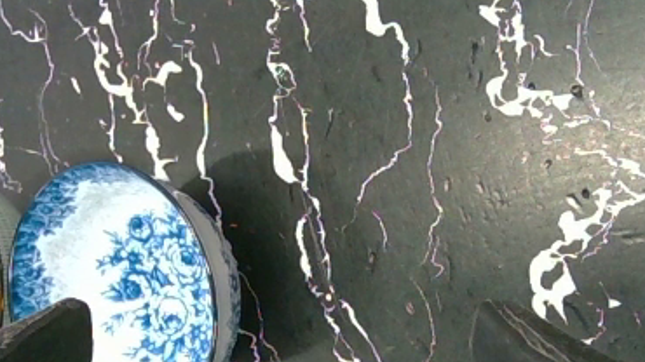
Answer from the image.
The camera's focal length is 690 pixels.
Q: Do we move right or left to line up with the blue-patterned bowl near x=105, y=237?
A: Left
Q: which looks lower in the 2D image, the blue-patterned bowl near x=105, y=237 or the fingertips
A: The fingertips
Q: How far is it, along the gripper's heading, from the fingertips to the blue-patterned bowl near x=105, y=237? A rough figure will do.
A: Approximately 13 centimeters
